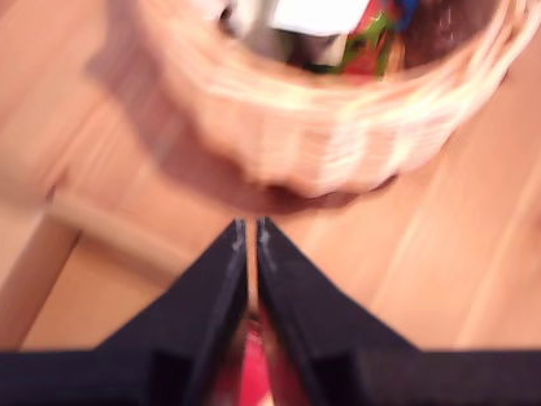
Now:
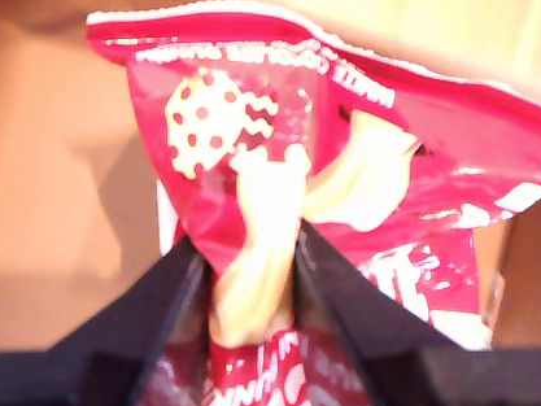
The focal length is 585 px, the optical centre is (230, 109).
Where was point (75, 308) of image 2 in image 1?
out of view
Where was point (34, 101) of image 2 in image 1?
[64, 288]
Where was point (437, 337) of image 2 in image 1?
on the gripper
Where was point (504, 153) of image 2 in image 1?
out of view
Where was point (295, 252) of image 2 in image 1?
moved
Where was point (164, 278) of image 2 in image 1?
on the gripper
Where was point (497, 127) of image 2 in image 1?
out of view
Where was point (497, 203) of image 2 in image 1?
out of view
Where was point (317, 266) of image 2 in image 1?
on the gripper
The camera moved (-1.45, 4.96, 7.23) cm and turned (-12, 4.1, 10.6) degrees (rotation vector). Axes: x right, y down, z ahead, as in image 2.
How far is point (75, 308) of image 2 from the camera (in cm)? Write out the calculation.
In image 1: out of view, so can't triangulate
Estimated depth ~ 25.0 cm
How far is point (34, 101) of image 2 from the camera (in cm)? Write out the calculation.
In image 1: (64, 288)
Lens distortion: small
With the camera's turn undone = (64, 288) rotated by (12, -4.1, -10.6) degrees = (51, 193)
Disparity in y = 193 - 101 = 92 px
Pixels from centre = 193 - 109 = 84 px
Depth = (focal length * move down - pixels from centre * move ahead) / disparity = (585 * 4.96 - 84 * 7.23) / 92 = (2901.6 - 607.32) / 92 = 2294.28 / 92 = 24.9 cm
